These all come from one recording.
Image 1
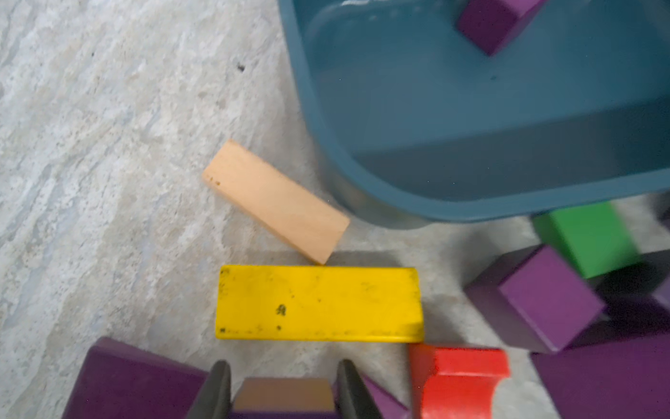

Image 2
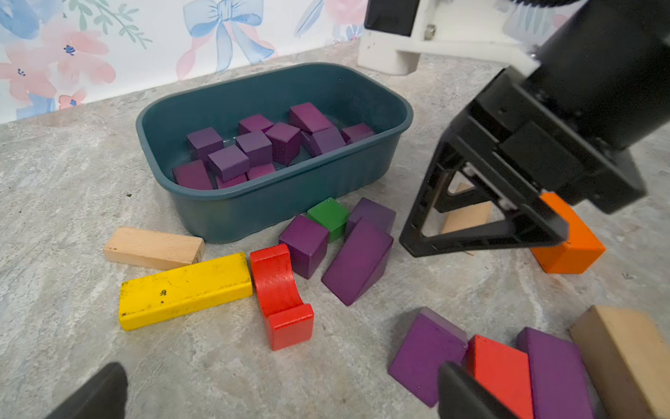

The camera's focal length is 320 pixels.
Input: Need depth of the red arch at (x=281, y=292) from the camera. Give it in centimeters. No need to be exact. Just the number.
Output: 22
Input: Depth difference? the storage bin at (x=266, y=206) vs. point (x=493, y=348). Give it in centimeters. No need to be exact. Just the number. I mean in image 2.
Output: 3
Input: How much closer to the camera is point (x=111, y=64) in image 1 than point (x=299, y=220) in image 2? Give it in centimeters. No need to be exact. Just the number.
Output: 7
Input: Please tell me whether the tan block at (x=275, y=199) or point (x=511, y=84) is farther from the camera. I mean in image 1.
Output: point (x=511, y=84)
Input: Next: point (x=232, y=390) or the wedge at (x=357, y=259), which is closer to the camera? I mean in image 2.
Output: point (x=232, y=390)
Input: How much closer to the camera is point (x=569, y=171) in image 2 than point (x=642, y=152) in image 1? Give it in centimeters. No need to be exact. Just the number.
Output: 5
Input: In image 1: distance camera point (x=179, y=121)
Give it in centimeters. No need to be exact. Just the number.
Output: 17
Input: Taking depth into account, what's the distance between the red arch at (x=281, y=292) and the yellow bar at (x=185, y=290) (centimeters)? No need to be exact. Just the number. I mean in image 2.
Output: 7
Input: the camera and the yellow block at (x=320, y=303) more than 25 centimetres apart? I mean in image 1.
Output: nope
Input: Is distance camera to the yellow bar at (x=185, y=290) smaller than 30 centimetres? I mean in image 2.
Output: yep
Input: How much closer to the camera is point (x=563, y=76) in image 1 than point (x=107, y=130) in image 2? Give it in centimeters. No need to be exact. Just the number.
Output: 15
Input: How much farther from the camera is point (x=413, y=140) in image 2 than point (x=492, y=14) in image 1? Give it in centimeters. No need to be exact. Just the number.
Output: 21
